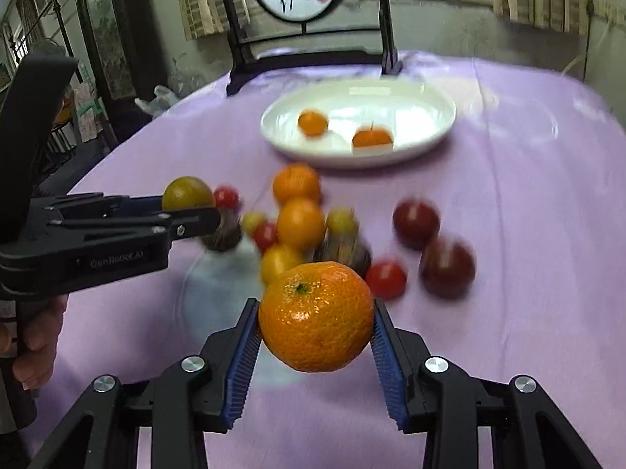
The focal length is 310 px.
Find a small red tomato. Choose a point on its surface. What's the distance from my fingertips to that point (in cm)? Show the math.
Where the fingertips would meet: at (318, 313), depth ≈ 12.9 cm
Small red tomato: at (385, 276), depth ≈ 20.1 cm
Forward = object depth − fingertip depth = 20.1 − 12.9 = 7.2 cm
Right of the fingertips ≈ 4.5 cm
Down from the fingertips ≈ -0.4 cm
Straight-line distance = √(forward² + right² + down²) = √(7.2² + 4.5² + (-0.4)²) = 8.5 cm
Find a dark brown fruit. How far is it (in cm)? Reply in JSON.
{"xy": [446, 270], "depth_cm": 18.7}
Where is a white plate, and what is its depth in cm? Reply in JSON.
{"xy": [418, 113], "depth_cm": 39.5}
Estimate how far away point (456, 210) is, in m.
0.26
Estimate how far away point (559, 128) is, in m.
0.32
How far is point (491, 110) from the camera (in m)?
0.38
